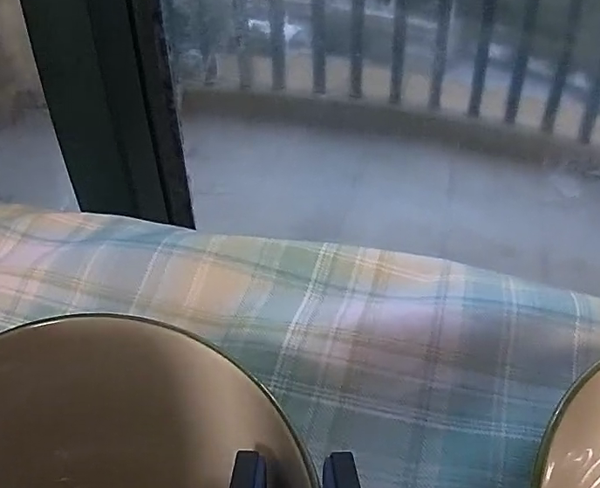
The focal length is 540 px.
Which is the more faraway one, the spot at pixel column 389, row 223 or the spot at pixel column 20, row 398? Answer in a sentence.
Of the spot at pixel column 389, row 223 and the spot at pixel column 20, row 398, the one farther from the camera is the spot at pixel column 389, row 223.
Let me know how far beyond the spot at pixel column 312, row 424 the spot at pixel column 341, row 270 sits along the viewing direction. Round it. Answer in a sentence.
The spot at pixel column 341, row 270 is more remote from the camera than the spot at pixel column 312, row 424 by 6 cm.
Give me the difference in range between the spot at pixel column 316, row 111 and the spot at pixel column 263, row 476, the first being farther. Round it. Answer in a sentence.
The extra depth of the spot at pixel column 316, row 111 over the spot at pixel column 263, row 476 is 33 cm.
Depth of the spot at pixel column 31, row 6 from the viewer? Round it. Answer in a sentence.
The spot at pixel column 31, row 6 has a depth from the camera of 34 cm.
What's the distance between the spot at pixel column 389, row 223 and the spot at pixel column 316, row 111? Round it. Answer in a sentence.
The Euclidean distance from the spot at pixel column 389, row 223 to the spot at pixel column 316, row 111 measures 12 cm.
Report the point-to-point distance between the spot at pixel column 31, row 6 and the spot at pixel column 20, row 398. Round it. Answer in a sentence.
Measured point to point, the spot at pixel column 31, row 6 and the spot at pixel column 20, row 398 are 33 cm apart.
